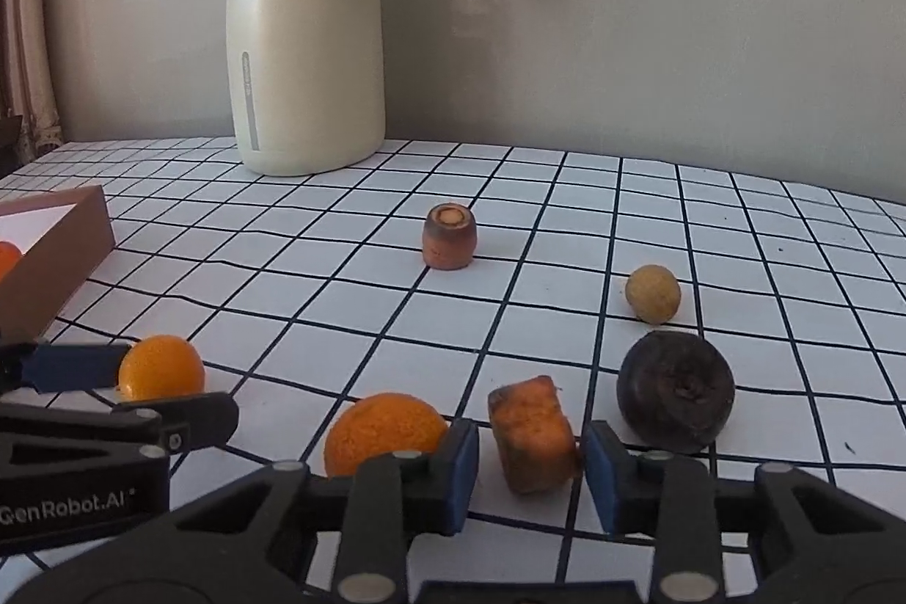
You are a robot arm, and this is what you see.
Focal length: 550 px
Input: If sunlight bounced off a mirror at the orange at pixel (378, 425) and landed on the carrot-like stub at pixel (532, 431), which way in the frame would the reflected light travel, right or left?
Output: Right.
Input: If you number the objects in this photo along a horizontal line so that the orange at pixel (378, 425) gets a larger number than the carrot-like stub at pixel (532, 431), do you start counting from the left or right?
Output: Right.
